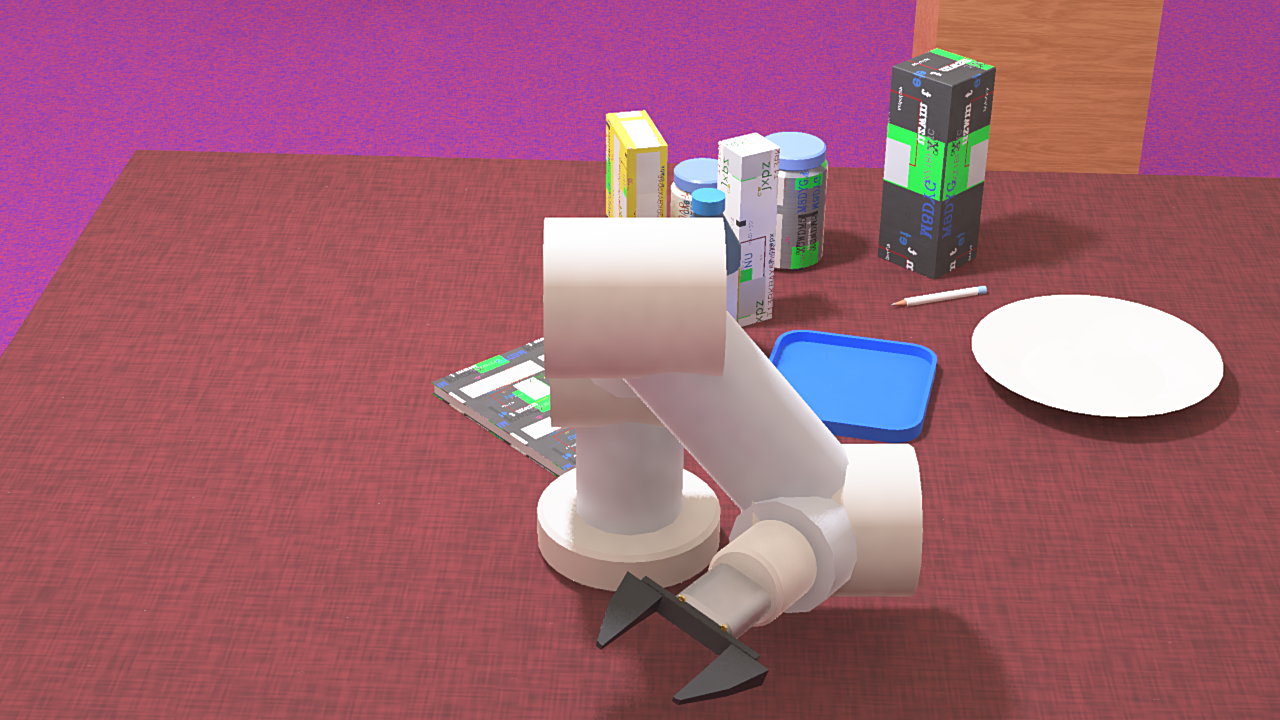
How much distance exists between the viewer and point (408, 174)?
2.151 m

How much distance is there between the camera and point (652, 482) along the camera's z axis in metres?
1.473

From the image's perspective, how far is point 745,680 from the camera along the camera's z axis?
1227 millimetres

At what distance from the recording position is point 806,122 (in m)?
4.028

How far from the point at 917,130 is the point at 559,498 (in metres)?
0.587

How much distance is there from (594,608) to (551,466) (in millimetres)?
192

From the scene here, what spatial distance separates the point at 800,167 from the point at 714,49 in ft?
8.346

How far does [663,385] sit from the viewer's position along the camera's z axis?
1304 millimetres

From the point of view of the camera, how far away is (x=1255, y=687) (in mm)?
1396

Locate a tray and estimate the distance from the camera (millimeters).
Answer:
[859, 382], 1760 millimeters

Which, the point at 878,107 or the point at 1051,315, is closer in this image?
the point at 1051,315

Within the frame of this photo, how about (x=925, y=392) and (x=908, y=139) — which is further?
(x=908, y=139)

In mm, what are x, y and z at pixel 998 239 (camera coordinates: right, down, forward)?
(371, -125, 2023)

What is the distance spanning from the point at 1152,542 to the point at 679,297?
0.513m

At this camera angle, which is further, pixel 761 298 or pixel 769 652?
pixel 761 298

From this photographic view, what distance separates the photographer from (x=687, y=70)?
4276mm

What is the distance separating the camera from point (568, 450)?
163.9cm

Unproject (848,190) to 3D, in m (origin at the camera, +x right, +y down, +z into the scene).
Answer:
(0.226, -0.184, 2.125)
